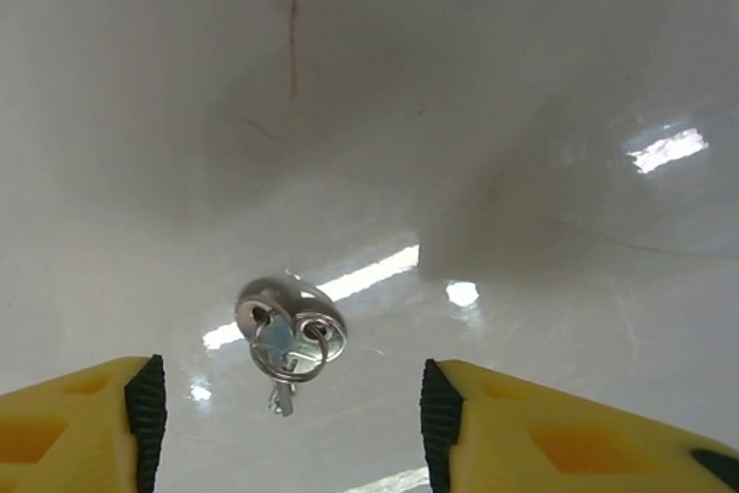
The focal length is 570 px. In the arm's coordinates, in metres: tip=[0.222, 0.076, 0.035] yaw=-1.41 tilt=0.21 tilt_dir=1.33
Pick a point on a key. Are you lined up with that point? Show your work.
Key: at (289, 336)
Going straight down, the gripper lands at: (316, 302)
Gap right in the image ≈ -0.005 m
Gap up in the image ≈ -0.008 m
Image right, in the arm's axes = (cos(yaw), sin(yaw)) = (cos(-1.41), sin(-1.41)) = (0.160, -0.987)
Image up, in the arm's axes = (-sin(yaw), cos(yaw)) = (0.987, 0.160)
Move = gap right · image right + gap up · image up = -0.005 · (0.160, -0.987) + (-0.008) · (0.987, 0.160) = (-0.009, 0.004) m
Target = tip + move = (0.222, 0.076) + (-0.009, 0.004) = (0.213, 0.080) m
Length of the move = √((-0.009)² + 0.004²) = 0.010 m
Lined up (within 0.02 m)? 0.010 < 0.02, so yes
